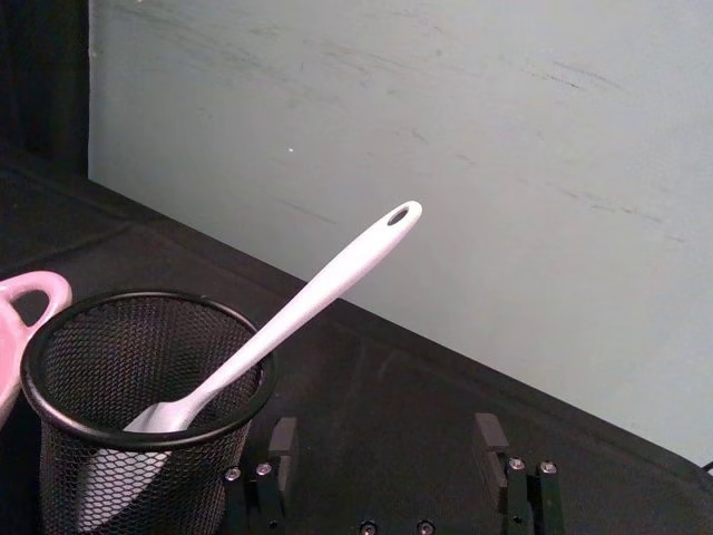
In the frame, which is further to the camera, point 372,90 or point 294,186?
point 294,186

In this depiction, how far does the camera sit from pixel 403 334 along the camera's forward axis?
41.8 cm

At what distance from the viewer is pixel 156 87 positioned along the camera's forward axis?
0.774 m

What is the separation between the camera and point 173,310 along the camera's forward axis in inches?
8.15

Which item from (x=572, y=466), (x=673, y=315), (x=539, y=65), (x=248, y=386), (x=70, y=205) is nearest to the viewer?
(x=248, y=386)

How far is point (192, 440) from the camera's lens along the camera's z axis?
0.145 meters

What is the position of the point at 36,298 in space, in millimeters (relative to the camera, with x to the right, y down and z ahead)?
(-235, 22, 320)

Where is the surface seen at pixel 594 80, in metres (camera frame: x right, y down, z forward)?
(0.314, -0.247, 0.572)

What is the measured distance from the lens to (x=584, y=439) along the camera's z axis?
36.6 centimetres

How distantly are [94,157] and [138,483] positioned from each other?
0.903 m

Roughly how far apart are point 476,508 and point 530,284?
18.69 inches

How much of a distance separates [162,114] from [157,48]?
108 mm

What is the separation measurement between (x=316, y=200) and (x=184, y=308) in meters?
0.563

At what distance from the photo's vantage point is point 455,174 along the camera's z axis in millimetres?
670

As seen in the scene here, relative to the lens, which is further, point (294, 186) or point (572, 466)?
point (294, 186)

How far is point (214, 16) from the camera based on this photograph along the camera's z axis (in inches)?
27.44

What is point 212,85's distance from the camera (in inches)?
29.10

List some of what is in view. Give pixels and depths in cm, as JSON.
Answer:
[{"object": "table", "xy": [368, 389], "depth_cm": 34.4}]
